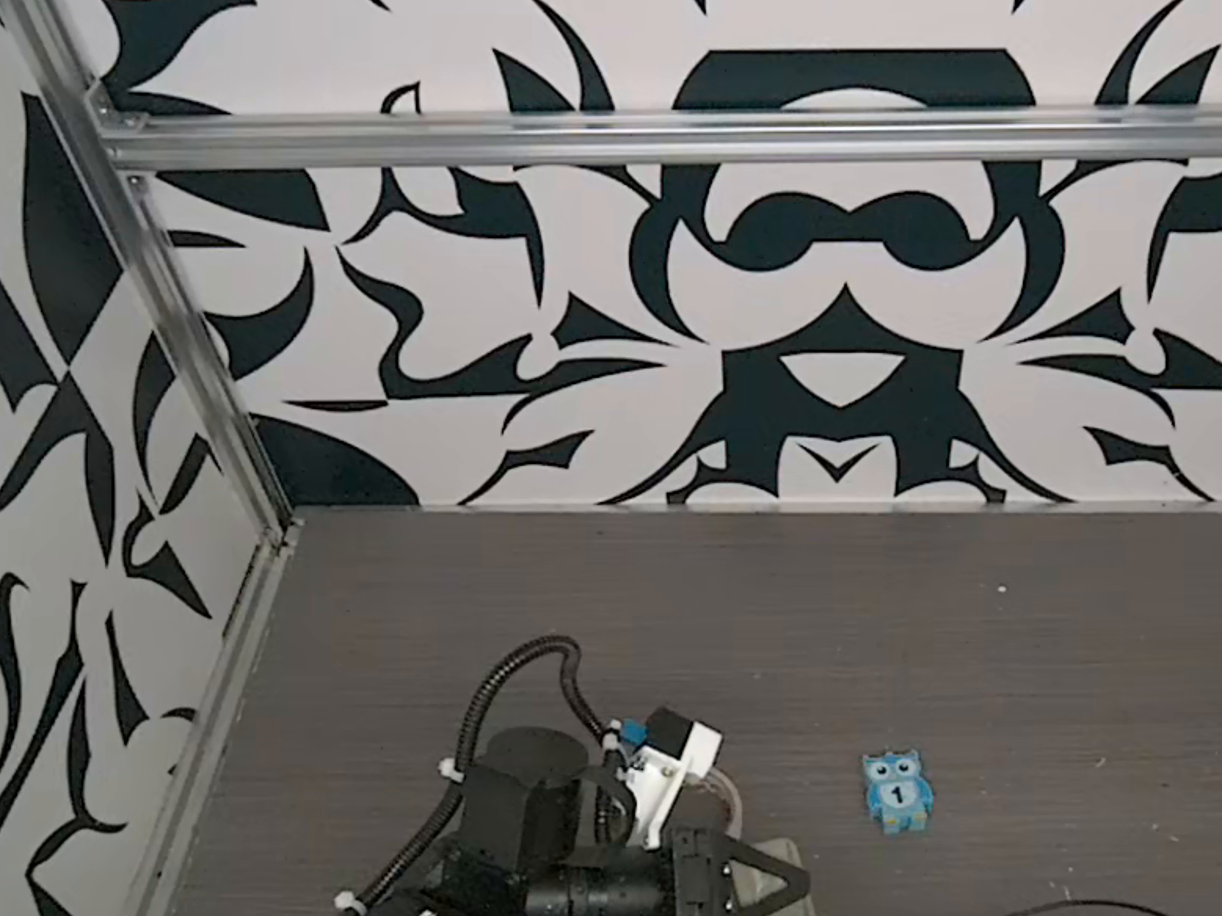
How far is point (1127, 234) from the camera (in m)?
1.04
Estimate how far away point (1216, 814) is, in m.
1.03
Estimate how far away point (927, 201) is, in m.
1.02
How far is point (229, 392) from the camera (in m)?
1.14
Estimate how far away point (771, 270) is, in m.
1.06
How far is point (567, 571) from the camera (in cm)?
122.8
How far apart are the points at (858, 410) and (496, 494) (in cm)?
39.1
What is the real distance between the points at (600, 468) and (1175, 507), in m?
0.61
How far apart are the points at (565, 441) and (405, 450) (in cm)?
16.9
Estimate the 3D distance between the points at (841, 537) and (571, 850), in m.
0.65
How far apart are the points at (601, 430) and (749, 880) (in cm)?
60.2
